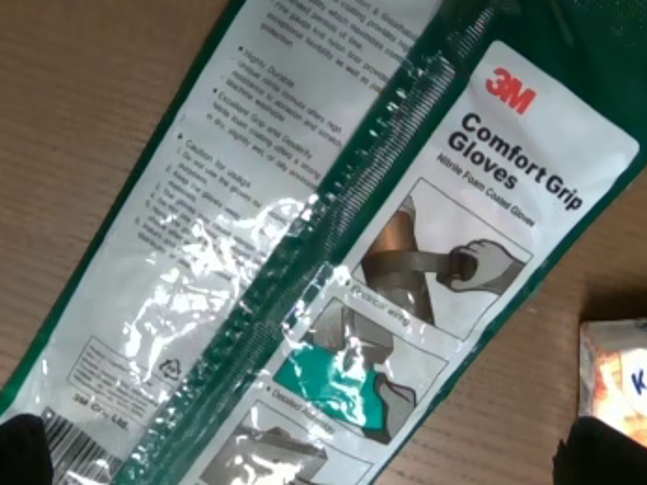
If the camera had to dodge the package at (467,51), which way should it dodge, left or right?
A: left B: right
A
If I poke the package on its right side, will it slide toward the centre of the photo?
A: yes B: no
A
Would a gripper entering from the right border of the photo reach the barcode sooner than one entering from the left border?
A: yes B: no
B
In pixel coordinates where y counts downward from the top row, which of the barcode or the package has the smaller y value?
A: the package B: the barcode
A
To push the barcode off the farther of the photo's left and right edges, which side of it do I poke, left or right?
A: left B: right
A
